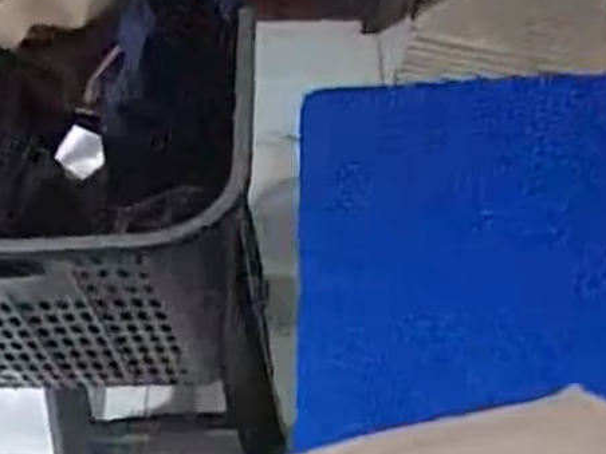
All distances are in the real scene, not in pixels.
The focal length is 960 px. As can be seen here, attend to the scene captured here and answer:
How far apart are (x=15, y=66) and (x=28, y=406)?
815 mm

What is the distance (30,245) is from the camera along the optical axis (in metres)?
0.718

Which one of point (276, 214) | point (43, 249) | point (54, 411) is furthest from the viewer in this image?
point (276, 214)

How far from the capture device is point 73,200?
0.963 metres

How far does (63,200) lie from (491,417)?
51.7 centimetres

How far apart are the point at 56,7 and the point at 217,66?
0.249m

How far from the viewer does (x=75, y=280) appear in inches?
30.60

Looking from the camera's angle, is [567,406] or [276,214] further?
[276,214]

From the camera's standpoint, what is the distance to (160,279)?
78.5 centimetres

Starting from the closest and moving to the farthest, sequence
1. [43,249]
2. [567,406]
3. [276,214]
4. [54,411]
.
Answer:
[567,406], [43,249], [54,411], [276,214]

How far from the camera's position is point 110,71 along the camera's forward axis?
0.869 metres

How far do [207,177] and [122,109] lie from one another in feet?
0.347

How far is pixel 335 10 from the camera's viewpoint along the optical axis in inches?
79.51

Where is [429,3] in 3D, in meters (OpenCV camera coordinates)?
(0.266, -0.481, 2.081)

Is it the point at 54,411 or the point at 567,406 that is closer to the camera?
the point at 567,406

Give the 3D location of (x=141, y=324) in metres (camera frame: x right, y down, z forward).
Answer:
(-0.149, 0.090, 0.874)

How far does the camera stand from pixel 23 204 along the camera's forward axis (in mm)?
972

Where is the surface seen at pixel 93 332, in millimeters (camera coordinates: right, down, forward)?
(-196, 98, 880)

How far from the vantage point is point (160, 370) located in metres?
0.958

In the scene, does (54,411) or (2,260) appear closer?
(2,260)

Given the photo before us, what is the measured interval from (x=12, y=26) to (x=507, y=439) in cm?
68.5

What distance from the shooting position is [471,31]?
2.180 meters

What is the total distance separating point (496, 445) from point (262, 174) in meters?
1.122
